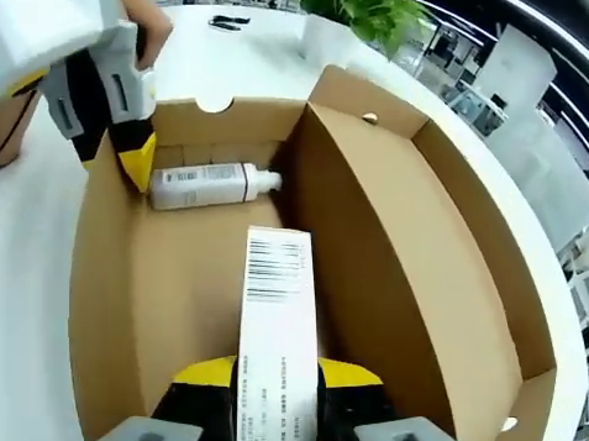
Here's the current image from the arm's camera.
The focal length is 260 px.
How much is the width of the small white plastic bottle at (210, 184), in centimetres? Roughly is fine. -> 3 centimetres
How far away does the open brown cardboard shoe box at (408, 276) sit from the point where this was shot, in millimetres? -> 119 millimetres
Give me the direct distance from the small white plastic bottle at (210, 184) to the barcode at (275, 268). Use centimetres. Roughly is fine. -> 13 centimetres
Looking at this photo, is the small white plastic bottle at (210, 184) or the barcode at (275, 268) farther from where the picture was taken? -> The small white plastic bottle
